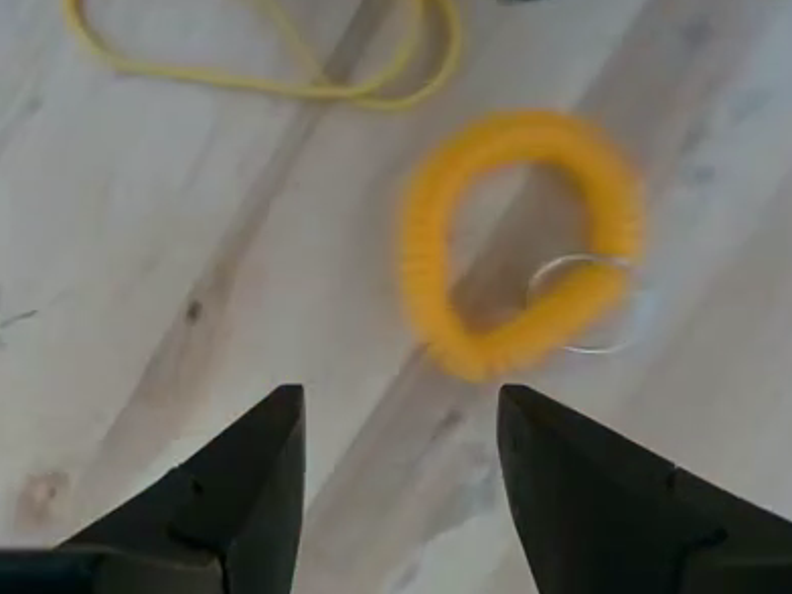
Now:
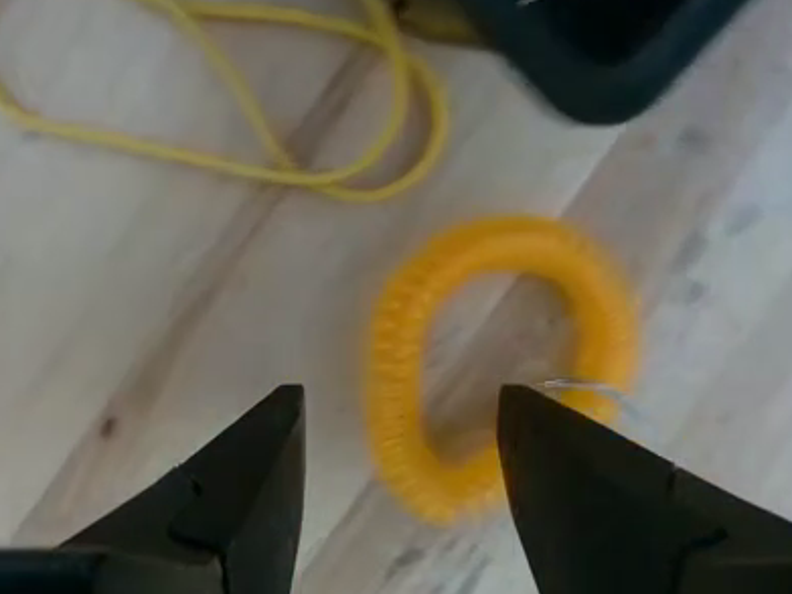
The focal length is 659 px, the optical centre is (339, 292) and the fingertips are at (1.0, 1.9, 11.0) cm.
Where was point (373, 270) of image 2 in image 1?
[405, 167]
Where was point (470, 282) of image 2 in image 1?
[492, 171]
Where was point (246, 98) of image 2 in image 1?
[288, 28]
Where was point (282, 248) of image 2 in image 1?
[327, 154]
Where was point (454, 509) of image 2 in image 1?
[487, 370]
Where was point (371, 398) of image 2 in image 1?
[407, 276]
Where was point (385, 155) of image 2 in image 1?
[409, 66]
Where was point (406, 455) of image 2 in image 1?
[440, 322]
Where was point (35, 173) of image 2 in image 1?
[125, 108]
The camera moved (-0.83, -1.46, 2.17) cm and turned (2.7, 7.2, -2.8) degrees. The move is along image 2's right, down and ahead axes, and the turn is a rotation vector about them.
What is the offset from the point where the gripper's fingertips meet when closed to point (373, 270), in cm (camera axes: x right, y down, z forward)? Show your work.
Same point in image 1: (405, 167)
Lens distortion: small
Corrected for the turn = (405, 167) rotated by (-2.7, -7.2, 2.8) degrees = (327, 201)
Parallax in y = 201 - 270 = -69 px
Pixels from centre = 201 - 292 = -91 px
Depth = (focal length · move down - pixels from centre · move ahead) / parallax = (659 · (-1.46) - (-91) · 2.17) / (-69) = (-962.14 - (-197.47)) / (-69) = -764.67 / (-69) = 11.1 cm
Right of the camera = (x - centre x) · depth / focal length = (373 - 339) · 11.1 / 659 = 0.6 cm
Down from the camera = (y - centre y) · depth / focal length = (270 - 292) · 11.1 / 659 = -0.4 cm
Offset = (right, down, depth) - fingertips = (0.6, -0.4, 11.1) - (1.0, 1.9, 11.0) = (-0.4, -2.3, 0.1) cm
Between the fingers? no
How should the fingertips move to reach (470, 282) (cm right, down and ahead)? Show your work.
Same point in image 1: (492, 171)
Lens distortion: small
Corrected for the turn = (492, 171) rotated by (-2.7, -7.2, 2.8) degrees = (411, 210)
Parallax in y = 210 - 282 = -72 px
Pixels from centre = 210 - 292 = -82 px
Depth = (focal length · move down - pixels from centre · move ahead) / parallax = (659 · (-1.46) - (-82) · 2.17) / (-72) = (-962.14 - (-177.94)) / (-72) = -784.2 / (-72) = 10.9 cm
Right of the camera = (x - centre x) · depth / focal length = (470 - 339) · 10.9 / 659 = 2.2 cm
Down from the camera = (y - centre y) · depth / focal length = (282 - 292) · 10.9 / 659 = -0.2 cm
Offset = (right, down, depth) - fingertips = (2.2, -0.2, 10.9) - (1.0, 1.9, 11.0) = (1.2, -2.1, -0.1) cm
Between the fingers? no
